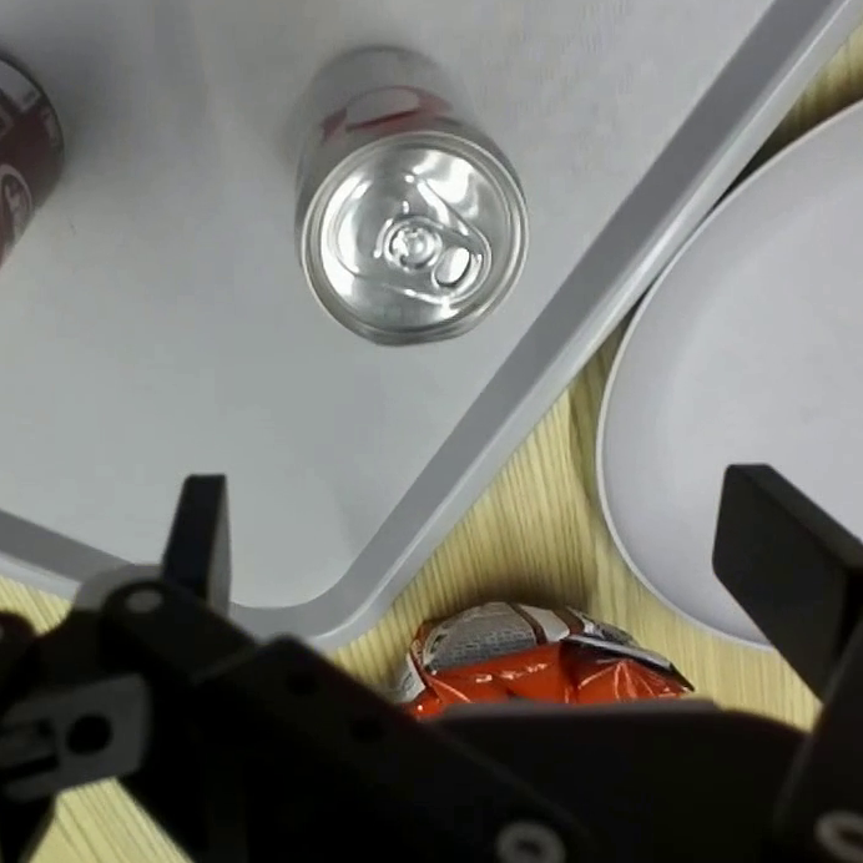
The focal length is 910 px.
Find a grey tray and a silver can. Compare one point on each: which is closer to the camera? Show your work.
Grey tray: pixel (147, 362), depth ≈ 34.8 cm
Silver can: pixel (413, 206), depth ≈ 21.2 cm
Depths: 21.2 < 34.8
Closer: silver can
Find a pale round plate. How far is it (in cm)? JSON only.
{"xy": [857, 349], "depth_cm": 35.1}
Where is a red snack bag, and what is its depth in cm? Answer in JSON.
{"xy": [508, 652], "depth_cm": 34.9}
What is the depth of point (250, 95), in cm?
29.8
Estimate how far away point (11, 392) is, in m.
0.353
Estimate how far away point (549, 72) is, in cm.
29.7
